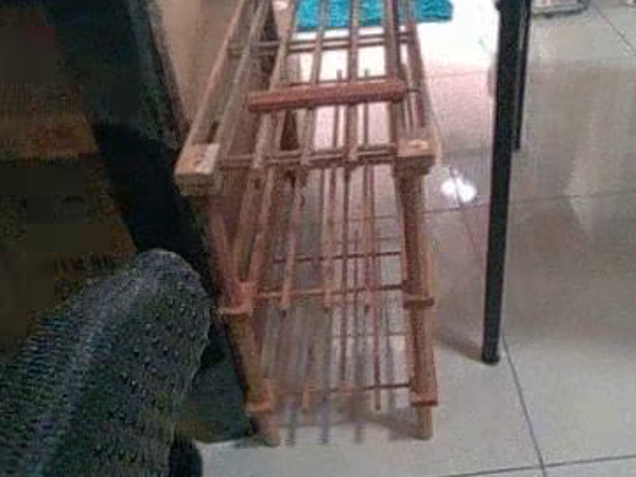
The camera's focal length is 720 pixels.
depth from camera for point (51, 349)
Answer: About 7.5 centimeters.
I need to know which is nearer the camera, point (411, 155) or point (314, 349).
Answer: Point (411, 155) is closer to the camera.
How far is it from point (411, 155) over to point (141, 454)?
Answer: Around 54.9 centimeters, point to point.
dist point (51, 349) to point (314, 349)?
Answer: Just about 91.3 centimeters.
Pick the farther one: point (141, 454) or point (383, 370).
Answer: Point (383, 370) is more distant.
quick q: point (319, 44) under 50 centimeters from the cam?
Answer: no
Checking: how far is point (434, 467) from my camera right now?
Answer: I'd estimate 85.0 centimeters.
